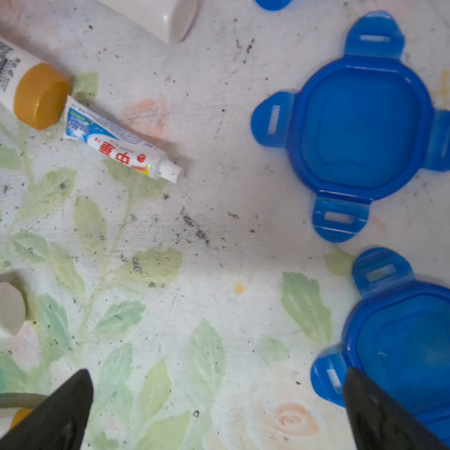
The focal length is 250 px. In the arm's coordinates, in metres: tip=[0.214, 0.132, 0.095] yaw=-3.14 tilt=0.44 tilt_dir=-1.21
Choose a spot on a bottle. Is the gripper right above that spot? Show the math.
Bottle: pixel (16, 77)
Where the gripper would land: (237, 304)
Gap right in the picture ≈ -0.151 m
Gap up in the picture ≈ 0.147 m
Picture right, in the arm's axes = (cos(yaw), sin(yaw)) = (cos(-3.14), sin(-3.14)) = (-1.000, -0.002)
Picture up, in the arm's axes = (-sin(yaw), cos(yaw)) = (0.002, -1.000)
Move = gap right * picture right + gap up * picture up = -0.151 * (-1.000, -0.002) + 0.147 * (0.002, -1.000) = (0.151, -0.147) m
Goal = tip + move = (0.214, 0.132) + (0.151, -0.147) = (0.365, -0.015) m
Distance to move = sqrt(0.151^2 + (-0.147)^2) = 0.211 m
Lined up (within 0.02 m)? 0.211 >= 0.02, so no
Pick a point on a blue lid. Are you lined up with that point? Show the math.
Blue lid: pixel (361, 128)
Where the gripper would land: (237, 304)
Gap right in the picture ≈ 0.078 m
Gap up in the picture ≈ 0.112 m
Picture right, in the arm's axes = (cos(yaw), sin(yaw)) = (cos(-3.14), sin(-3.14)) = (-1.000, -0.002)
Picture up, in the arm's axes = (-sin(yaw), cos(yaw)) = (0.002, -1.000)
Move = gap right * picture right + gap up * picture up = 0.078 * (-1.000, -0.002) + 0.112 * (0.002, -1.000) = (-0.078, -0.112) m
Goal = tip + move = (0.214, 0.132) + (-0.078, -0.112) = (0.136, 0.020) m
Distance to move = sqrt((-0.078)^2 + (-0.112)^2) = 0.136 m
Lined up (within 0.02 m)? 0.136 >= 0.02, so no
